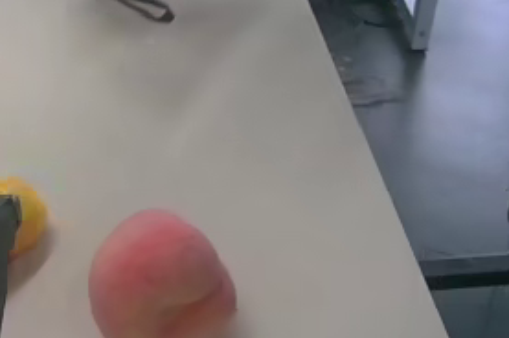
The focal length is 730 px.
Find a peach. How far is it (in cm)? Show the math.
Location: (160, 285)
Edge pixels: (95, 322), (216, 256)
Apparent size = sqrt((216 - 95)^2 + (322 - 256)^2) = 138 px
Physical size: about 5.3 cm
Depth = focal length * physical size / apparent size = 730 * 5.3 / 138 = 28.0 cm
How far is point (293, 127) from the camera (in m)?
0.401
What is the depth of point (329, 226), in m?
0.346
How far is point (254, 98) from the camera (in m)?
0.423
